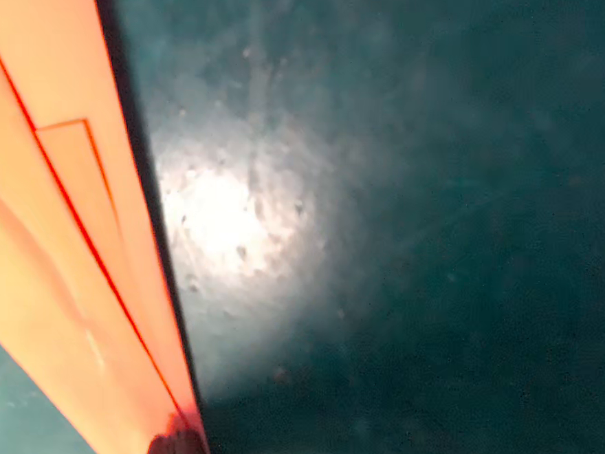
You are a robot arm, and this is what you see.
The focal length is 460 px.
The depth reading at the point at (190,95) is 6.6cm.
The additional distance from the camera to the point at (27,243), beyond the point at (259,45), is 2.4cm.
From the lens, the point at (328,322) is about 7.4cm away.
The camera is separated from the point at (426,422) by 7.6cm.
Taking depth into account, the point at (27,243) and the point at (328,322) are 6.2cm apart.
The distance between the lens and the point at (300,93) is 6.3cm.
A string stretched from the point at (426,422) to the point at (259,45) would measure 5.5cm.
